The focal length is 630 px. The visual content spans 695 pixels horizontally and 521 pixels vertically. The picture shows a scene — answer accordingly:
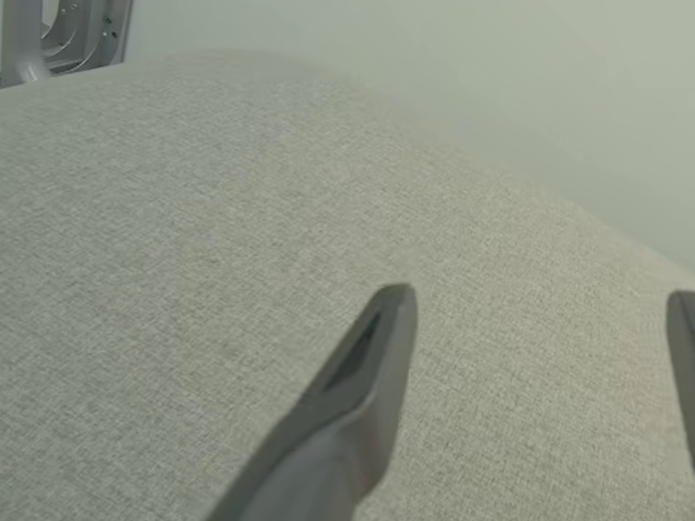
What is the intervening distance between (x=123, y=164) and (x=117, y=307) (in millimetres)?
102

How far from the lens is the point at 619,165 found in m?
0.720

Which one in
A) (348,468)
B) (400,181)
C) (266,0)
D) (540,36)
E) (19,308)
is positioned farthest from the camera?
(266,0)

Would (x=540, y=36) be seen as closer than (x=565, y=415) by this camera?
No

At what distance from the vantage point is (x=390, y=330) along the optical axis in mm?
93

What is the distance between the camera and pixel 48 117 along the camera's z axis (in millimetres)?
369

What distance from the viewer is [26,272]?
0.275m

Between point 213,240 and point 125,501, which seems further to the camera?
point 213,240

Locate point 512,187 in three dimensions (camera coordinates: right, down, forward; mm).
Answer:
(123, -56, 463)

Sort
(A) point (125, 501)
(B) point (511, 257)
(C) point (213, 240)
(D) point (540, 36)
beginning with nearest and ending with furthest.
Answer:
(A) point (125, 501) < (C) point (213, 240) < (B) point (511, 257) < (D) point (540, 36)

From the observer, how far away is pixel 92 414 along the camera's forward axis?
9.27 inches

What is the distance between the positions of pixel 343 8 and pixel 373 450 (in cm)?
79.0

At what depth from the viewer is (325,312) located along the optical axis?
0.293 meters

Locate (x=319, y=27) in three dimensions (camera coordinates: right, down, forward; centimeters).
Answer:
(-3.1, -29.1, 82.4)

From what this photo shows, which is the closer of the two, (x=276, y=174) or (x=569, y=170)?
(x=276, y=174)

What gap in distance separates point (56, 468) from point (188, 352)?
0.194ft

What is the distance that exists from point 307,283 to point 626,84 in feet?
1.799

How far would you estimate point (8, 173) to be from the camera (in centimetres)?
32.1

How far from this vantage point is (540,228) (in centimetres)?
41.8

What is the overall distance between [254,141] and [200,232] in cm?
10.0

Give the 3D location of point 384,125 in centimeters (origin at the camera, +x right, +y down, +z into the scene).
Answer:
(2.9, -10.1, 47.9)

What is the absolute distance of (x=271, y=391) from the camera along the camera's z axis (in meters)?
0.256

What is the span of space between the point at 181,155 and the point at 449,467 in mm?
221
